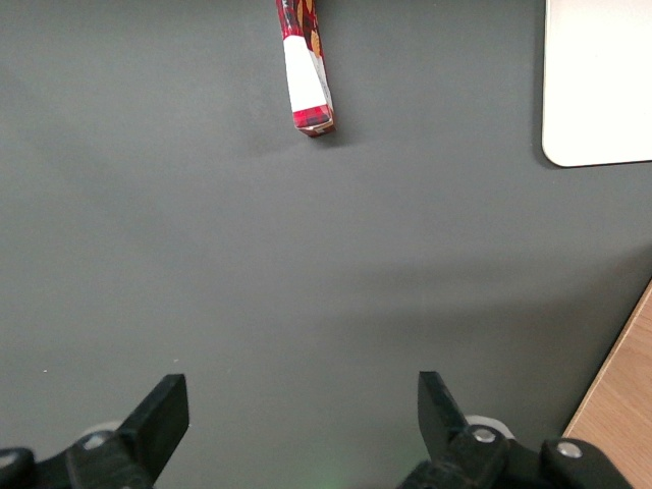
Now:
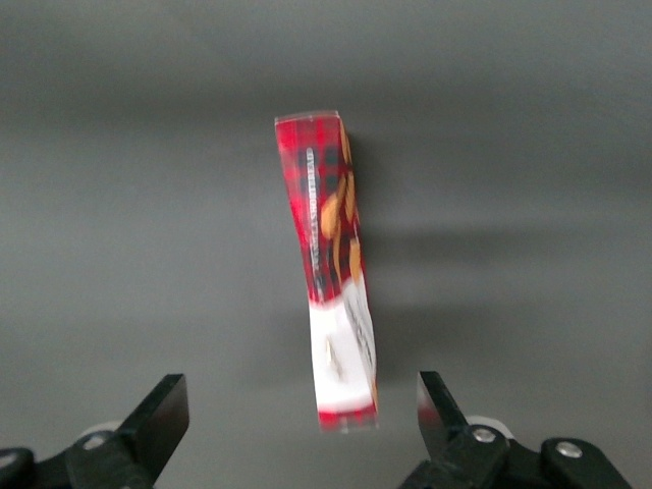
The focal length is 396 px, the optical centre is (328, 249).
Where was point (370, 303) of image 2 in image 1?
[327, 79]
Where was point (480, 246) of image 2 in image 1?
[400, 33]
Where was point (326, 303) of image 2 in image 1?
[294, 34]
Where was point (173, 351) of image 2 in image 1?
[192, 129]
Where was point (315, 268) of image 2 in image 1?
[284, 6]
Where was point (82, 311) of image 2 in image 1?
[124, 104]
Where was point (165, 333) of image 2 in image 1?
[185, 116]
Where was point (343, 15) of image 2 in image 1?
out of view
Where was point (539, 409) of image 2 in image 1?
[447, 151]
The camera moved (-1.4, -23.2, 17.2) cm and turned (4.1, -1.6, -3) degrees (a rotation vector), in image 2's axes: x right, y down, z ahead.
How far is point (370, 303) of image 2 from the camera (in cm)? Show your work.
Match in image 1: (327, 79)
Lens distortion: small
With the camera's turn undone = (327, 79) rotated by (-4.1, 1.6, 3) degrees = (346, 112)
Parallax in y = 112 - 303 = -191 px
Pixels from centre = 112 - 249 = -137 px
Depth = (focal length * move down - pixels from centre * move ahead) / parallax = (396 * (-23.2) - (-137) * 17.2) / (-191) = (-9187.2 - (-2356.4)) / (-191) = -6830.8 / (-191) = 35.8 cm
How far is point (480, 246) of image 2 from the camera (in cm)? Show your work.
Match in image 1: (400, 33)
Lens distortion: small
With the camera's turn undone = (400, 33) rotated by (-4.1, 1.6, 3) degrees = (419, 71)
Parallax in y = 71 - 246 = -175 px
Pixels from centre = 71 - 249 = -178 px
Depth = (focal length * move down - pixels from centre * move ahead) / parallax = (396 * (-23.2) - (-178) * 17.2) / (-175) = (-9187.2 - (-3061.6)) / (-175) = -6125.6 / (-175) = 35.0 cm
